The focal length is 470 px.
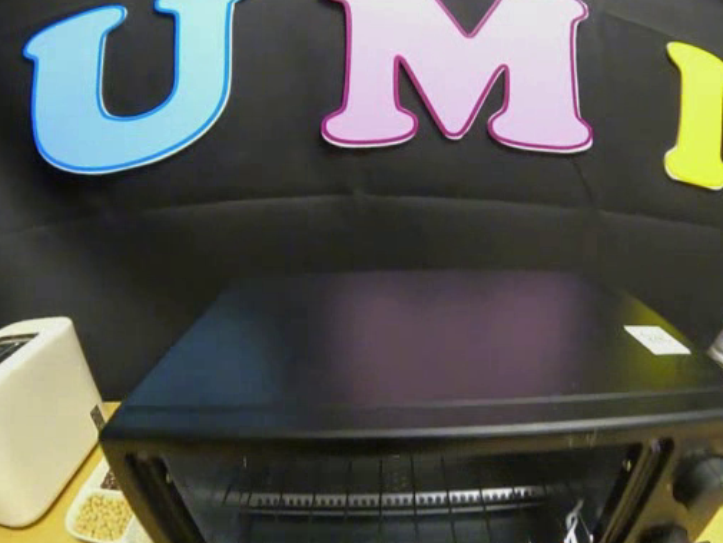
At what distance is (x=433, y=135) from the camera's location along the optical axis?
0.615m

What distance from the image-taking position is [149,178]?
0.608m

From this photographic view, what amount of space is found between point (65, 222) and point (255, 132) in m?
0.324

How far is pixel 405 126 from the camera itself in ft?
2.001

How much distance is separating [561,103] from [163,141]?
0.550m

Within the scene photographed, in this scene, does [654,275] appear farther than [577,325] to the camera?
Yes

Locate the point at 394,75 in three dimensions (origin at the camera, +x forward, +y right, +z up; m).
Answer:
(0.585, 0.035, 0.309)

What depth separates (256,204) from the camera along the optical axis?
2.078ft

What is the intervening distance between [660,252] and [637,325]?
52.2 cm

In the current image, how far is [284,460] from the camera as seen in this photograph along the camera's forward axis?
0.181 m

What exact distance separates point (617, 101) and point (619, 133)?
6.2 centimetres

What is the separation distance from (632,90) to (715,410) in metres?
0.631

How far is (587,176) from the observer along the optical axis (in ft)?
2.097

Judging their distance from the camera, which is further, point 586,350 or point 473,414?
point 586,350

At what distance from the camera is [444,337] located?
0.884ft

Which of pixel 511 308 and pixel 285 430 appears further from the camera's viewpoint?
pixel 511 308

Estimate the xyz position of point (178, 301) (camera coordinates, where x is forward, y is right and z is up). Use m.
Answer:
(0.669, -0.275, -0.040)

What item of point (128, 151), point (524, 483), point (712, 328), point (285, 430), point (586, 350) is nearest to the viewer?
point (285, 430)

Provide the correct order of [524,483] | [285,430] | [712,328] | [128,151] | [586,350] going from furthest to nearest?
[712,328]
[128,151]
[524,483]
[586,350]
[285,430]

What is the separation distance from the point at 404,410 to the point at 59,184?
2.193ft

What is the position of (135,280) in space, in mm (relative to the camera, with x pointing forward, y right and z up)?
(654, -339, 2)

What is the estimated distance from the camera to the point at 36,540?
0.302 meters

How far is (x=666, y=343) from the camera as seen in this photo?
0.244m
